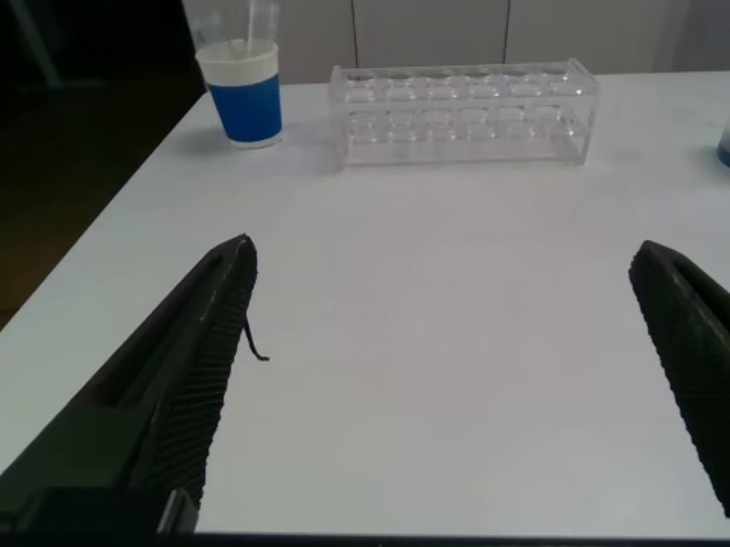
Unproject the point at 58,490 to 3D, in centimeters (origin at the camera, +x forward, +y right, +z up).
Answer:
(6.4, -3.8, -2.7)

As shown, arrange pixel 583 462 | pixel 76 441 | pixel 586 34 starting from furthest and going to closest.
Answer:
1. pixel 586 34
2. pixel 583 462
3. pixel 76 441

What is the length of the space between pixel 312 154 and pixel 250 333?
242mm

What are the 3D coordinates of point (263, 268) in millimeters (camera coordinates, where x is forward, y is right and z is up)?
(366, -73, 4)

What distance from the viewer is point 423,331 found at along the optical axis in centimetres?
30.5

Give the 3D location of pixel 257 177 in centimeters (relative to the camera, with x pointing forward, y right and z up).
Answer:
(47.2, -10.0, 9.1)

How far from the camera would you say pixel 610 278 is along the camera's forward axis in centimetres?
32.9

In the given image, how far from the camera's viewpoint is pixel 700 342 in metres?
0.087

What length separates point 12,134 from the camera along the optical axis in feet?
8.275

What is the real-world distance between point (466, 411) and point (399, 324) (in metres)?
0.074

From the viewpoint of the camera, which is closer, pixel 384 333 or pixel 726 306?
pixel 726 306

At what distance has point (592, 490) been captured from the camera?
0.724ft

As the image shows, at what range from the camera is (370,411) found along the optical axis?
0.265 meters

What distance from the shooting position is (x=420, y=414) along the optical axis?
260 millimetres

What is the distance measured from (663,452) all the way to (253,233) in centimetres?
31.5

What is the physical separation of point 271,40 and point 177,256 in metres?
0.234

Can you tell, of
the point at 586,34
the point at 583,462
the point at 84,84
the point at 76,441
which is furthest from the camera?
the point at 84,84

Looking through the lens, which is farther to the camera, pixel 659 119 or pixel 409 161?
pixel 659 119

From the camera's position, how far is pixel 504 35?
4.129 ft

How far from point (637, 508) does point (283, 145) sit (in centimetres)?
44.2

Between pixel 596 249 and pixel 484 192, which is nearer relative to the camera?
pixel 596 249

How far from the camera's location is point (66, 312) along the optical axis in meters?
0.346
